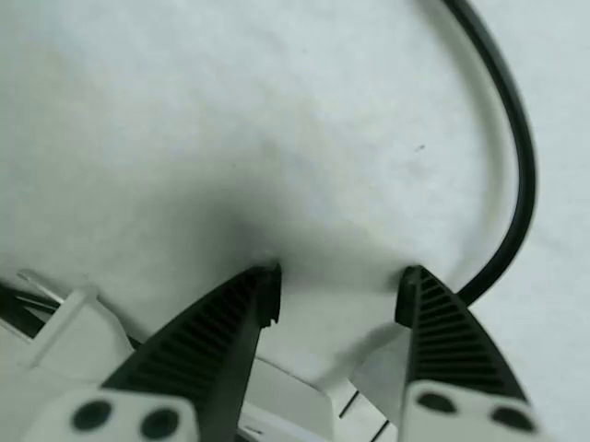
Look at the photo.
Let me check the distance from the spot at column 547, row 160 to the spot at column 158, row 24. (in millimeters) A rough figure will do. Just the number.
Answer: 92
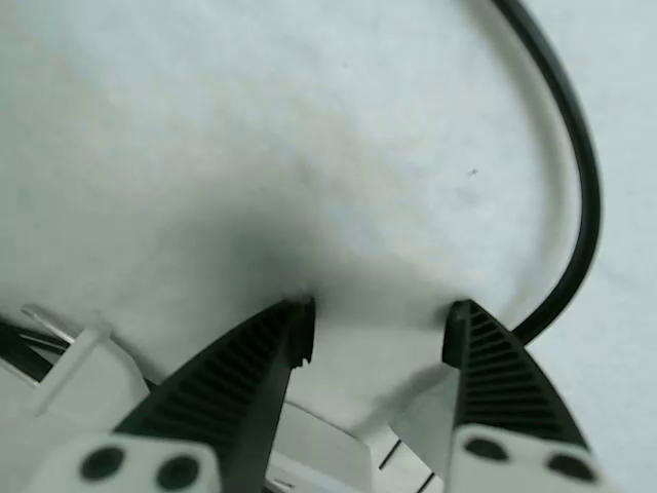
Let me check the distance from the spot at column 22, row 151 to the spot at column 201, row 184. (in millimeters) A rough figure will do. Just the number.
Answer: 37
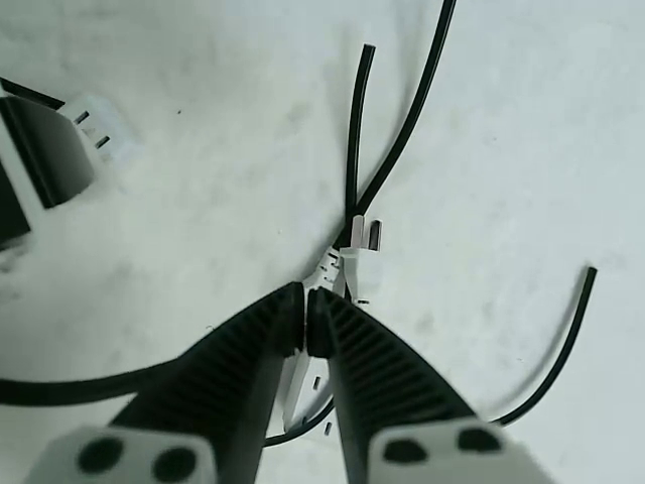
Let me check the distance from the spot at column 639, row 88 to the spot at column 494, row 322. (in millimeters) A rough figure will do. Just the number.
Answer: 137
